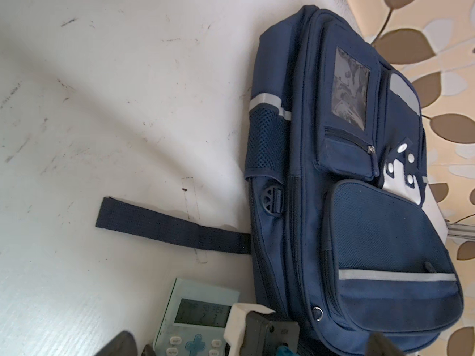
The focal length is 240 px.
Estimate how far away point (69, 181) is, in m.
0.194
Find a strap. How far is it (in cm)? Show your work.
Pixel: (121, 216)
Edge pixels: (172, 243), (177, 218)
Span in the image = √((177 - 172)² + (243 - 218)²) = 25 px
Real span ≈ 2.4 cm
Distance from the camera = focal length × real span / span in the image = 240 × 2.4 / 25 = 23.0 cm
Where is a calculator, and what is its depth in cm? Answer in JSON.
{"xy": [188, 344], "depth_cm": 24.3}
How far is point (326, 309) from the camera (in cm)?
25.8
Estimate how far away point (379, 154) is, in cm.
33.8
